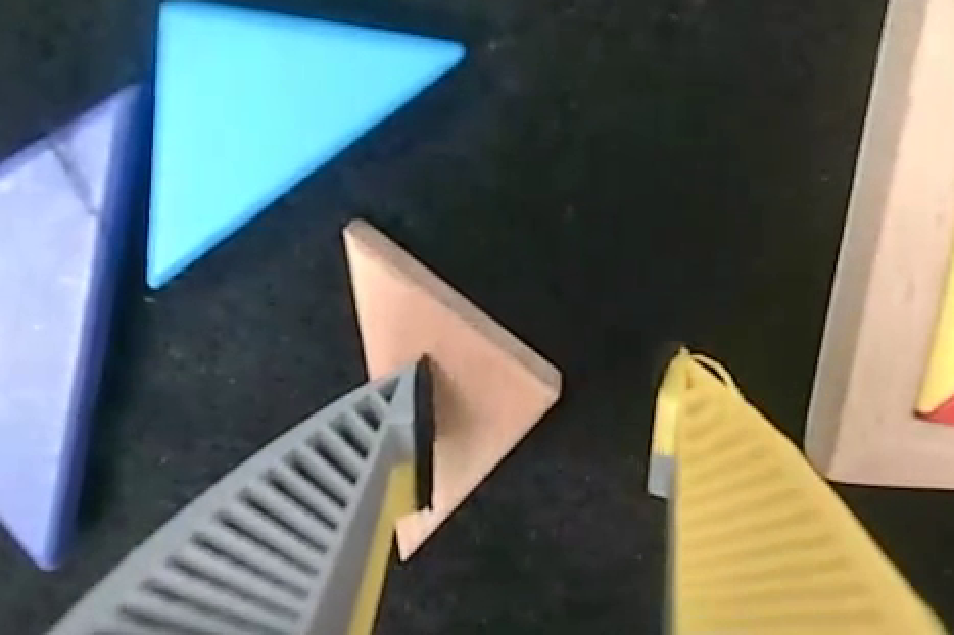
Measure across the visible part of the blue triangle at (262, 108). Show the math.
True size ≈ 2.3 cm
Opposite edges: (182, 1), (311, 173)
Apparent size = √((311 − 182)² + (173 − 1)²) = 215 px
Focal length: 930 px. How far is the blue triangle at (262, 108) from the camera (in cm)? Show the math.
Distance = focal length × true size ÷ apparent size = 930 × 2.3 ÷ 215 = 9.9 cm
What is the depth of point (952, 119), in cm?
11.1
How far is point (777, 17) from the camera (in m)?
0.113
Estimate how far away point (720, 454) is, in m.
0.106
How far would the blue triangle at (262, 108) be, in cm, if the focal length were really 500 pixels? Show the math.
Distance = focal length × true size ÷ apparent size = 500 × 2.3 ÷ 215 = 5.3 cm
